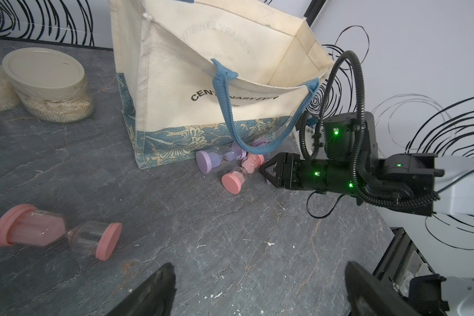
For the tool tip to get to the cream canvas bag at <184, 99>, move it 10.9 centimeters to the left, 4.8 centimeters up and 21.4 centimeters forward.
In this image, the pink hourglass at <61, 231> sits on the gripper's left.
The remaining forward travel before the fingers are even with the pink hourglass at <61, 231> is 10.3 centimeters.
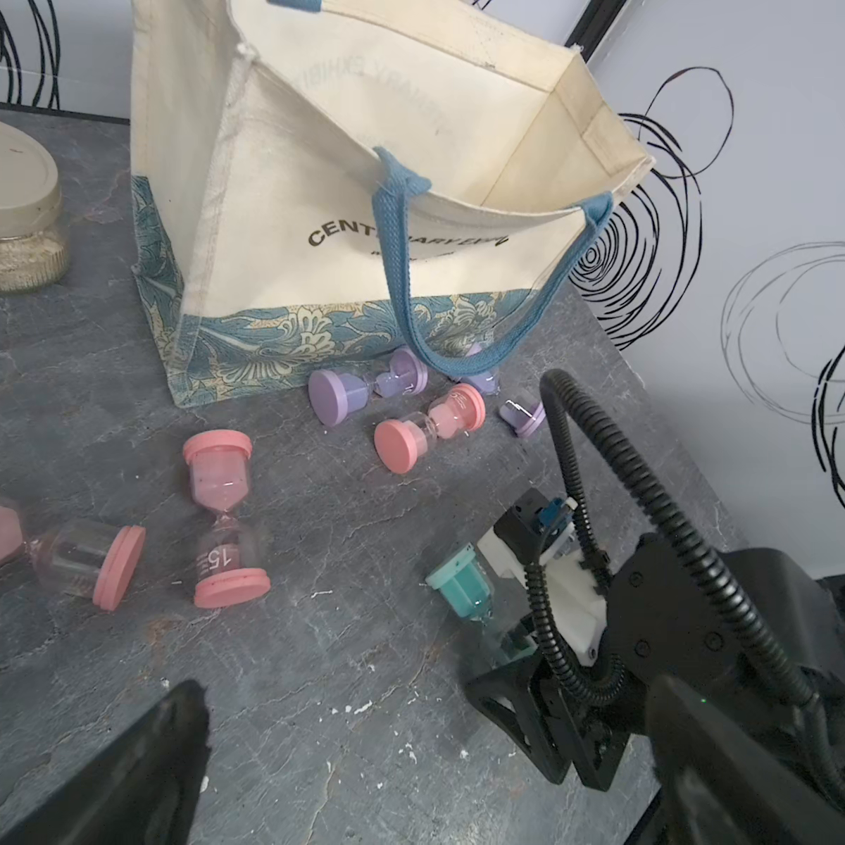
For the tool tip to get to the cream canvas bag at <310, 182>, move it 6.1 centimeters to the left, 8.3 centimeters up and 21.8 centimeters forward.
